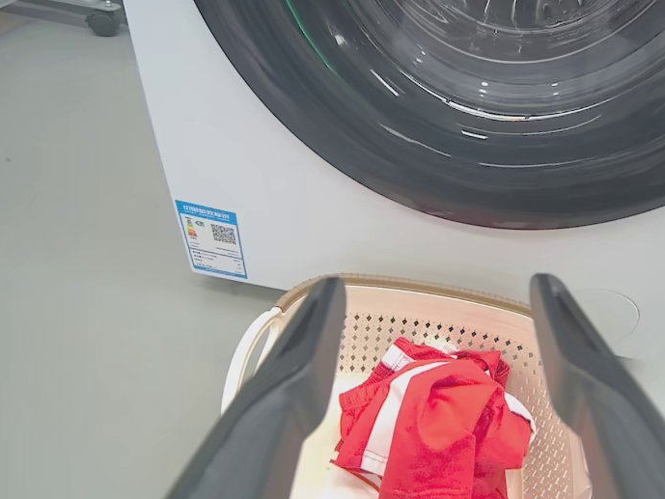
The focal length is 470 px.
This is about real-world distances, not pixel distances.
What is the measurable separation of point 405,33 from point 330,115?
9.1cm

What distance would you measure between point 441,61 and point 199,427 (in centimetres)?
38.9

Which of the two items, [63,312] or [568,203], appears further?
[63,312]

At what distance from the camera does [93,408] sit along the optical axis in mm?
467

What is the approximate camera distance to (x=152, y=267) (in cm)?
57.8

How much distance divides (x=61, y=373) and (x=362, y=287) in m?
0.284

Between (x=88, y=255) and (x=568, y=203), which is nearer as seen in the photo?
(x=568, y=203)

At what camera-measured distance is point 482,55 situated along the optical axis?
368mm

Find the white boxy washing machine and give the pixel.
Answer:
(274,196)

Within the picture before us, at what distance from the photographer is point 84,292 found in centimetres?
54.1

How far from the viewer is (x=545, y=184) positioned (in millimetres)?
370

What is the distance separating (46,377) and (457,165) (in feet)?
1.357

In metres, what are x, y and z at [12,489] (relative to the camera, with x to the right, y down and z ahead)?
(-0.246, 0.187, 0.416)

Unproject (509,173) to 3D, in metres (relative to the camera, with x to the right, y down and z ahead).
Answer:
(0.149, -0.065, 0.378)

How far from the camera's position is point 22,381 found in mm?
473

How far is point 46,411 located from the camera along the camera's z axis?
0.460m

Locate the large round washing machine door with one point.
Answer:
(525, 13)

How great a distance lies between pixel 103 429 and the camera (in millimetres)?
458
